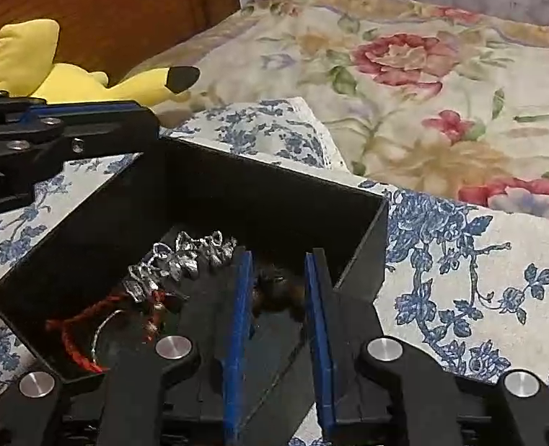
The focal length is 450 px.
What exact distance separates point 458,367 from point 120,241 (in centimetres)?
17.4

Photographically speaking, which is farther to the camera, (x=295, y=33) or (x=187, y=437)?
(x=295, y=33)

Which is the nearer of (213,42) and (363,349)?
(363,349)

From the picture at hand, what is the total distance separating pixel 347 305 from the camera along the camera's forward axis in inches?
3.83

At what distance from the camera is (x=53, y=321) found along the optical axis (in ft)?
0.654

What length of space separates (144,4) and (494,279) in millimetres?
1152

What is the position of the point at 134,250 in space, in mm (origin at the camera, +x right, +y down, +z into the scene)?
(-75, 16, 233)

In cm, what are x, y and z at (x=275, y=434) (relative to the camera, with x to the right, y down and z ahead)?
(0.0, 7.5, 14.4)

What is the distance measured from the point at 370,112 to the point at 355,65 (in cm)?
21.9

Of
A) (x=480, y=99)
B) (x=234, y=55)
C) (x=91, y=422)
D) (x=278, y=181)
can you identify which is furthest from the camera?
(x=234, y=55)

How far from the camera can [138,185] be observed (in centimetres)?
22.3

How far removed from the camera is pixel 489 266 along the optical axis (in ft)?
0.669

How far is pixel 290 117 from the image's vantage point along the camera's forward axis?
0.755 metres

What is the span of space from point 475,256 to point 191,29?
4.129ft

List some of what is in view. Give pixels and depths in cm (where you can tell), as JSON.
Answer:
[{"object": "black open box", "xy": [280, 182], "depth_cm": 19.5}, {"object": "yellow plush toy", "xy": [71, 81], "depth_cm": 63.5}, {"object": "red cord bracelet", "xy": [78, 341]}]

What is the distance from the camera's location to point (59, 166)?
0.133 meters

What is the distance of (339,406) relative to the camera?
2.88 inches

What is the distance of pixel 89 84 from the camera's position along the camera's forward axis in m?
0.652
